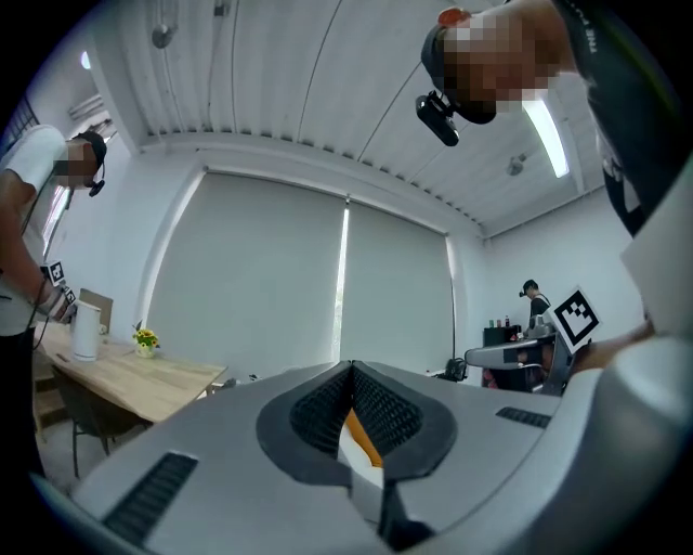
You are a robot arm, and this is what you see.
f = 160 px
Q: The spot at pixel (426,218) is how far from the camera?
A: 7.0 ft
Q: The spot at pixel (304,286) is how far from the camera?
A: 4.9 ft
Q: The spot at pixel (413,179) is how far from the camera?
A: 6.1 ft
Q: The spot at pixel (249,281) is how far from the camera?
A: 4.3 ft
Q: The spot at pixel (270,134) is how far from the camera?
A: 4.5 ft
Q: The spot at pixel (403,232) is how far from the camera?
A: 6.7 ft
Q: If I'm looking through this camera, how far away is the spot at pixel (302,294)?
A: 4.8 ft
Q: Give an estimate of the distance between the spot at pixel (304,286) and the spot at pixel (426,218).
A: 6.2 ft
